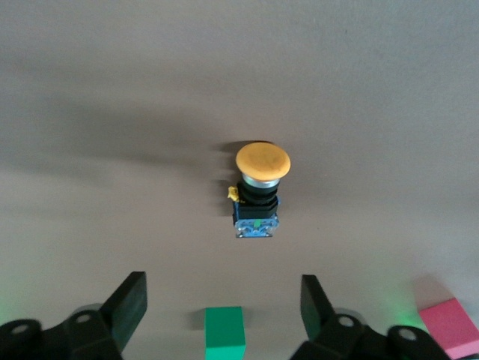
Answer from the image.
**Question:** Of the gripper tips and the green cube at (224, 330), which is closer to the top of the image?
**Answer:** The gripper tips are nearer the top of the image than the green cube at (224, 330).

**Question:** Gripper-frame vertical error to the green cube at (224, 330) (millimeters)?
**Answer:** It's 137 mm down in the gripper's frame.

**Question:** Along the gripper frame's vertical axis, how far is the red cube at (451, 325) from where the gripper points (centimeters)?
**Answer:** Go 16.9 cm down.

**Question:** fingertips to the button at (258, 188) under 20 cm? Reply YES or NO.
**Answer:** YES.

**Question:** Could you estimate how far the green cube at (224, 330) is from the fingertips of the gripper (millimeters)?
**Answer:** 229 mm in a straight line.

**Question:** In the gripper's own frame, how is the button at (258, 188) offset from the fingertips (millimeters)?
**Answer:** Go 22 mm to the right, 54 mm up and 50 mm forward.

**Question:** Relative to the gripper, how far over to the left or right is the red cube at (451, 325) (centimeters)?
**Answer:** It's 31.8 cm to the right.

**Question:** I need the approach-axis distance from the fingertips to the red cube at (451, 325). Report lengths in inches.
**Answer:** 9.7 in along the approach axis.

